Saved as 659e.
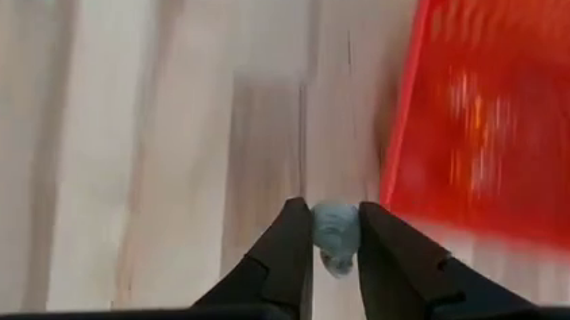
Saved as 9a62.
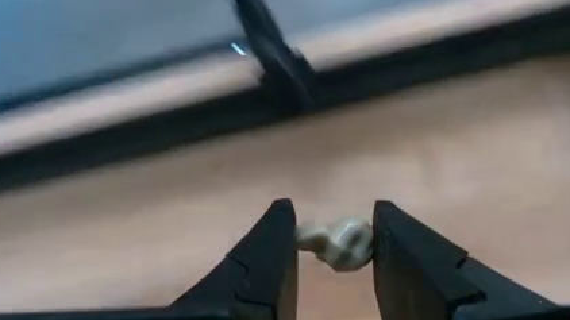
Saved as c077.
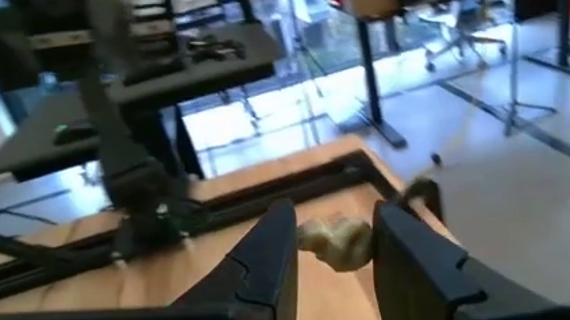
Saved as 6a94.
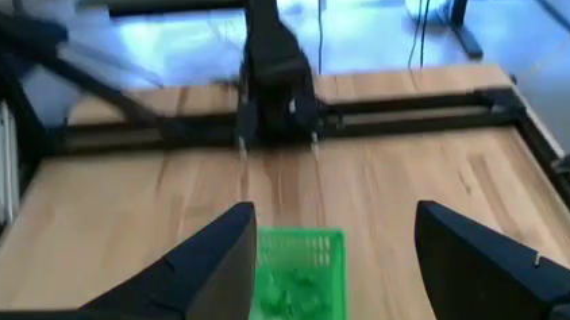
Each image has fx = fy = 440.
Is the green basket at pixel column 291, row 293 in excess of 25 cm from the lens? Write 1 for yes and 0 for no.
1
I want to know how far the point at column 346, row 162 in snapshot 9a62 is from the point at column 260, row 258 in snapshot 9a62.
13.9 cm.
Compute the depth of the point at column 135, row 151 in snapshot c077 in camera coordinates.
65.1 cm.
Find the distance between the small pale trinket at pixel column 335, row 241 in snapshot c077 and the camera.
10.4 cm.
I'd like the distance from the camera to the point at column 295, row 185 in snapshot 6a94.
60.2 cm.
